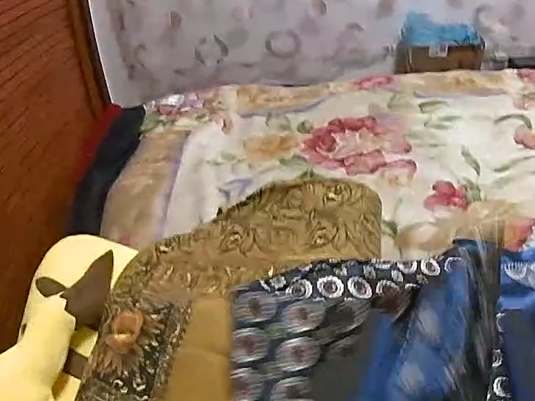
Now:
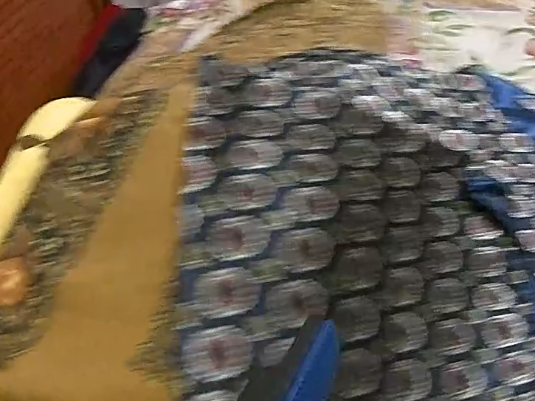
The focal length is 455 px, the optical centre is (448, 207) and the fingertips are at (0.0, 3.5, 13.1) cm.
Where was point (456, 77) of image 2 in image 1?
[449, 261]
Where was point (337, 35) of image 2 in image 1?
[333, 236]
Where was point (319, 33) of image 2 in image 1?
[316, 231]
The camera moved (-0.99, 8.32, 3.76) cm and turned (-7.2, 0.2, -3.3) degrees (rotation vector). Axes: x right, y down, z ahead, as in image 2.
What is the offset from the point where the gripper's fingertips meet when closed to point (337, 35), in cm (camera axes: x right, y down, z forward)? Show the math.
Same point in image 1: (333, 236)
Lens distortion: too large to triangulate
Depth by eye: about 26.4 cm
Right of the camera: about -7.0 cm
Down from the camera: about -10.7 cm
From the fingertips = (right, down, depth) - fingertips = (-7.0, -10.7, 26.4) - (0.0, 3.5, 13.1) = (-7.0, -14.2, 13.3) cm
Between the fingers? no
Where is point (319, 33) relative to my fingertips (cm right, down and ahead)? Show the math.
Same point in image 1: (316, 231)
Lens distortion: too large to triangulate
Depth by eye: about 26.3 cm
Right of the camera: about -8.2 cm
Down from the camera: about -10.9 cm
From the fingertips = (right, down, depth) - fingertips = (-8.2, -10.9, 26.3) - (0.0, 3.5, 13.1) = (-8.2, -14.4, 13.2) cm
Between the fingers? no
